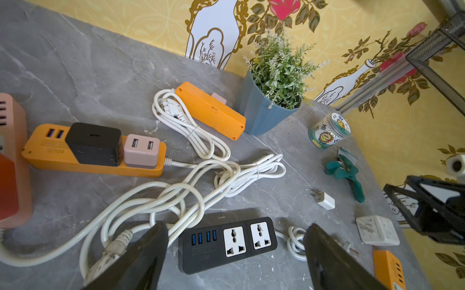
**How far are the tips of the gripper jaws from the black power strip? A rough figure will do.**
Estimated at 7 inches.

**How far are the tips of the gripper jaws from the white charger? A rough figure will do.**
Estimated at 15 inches.

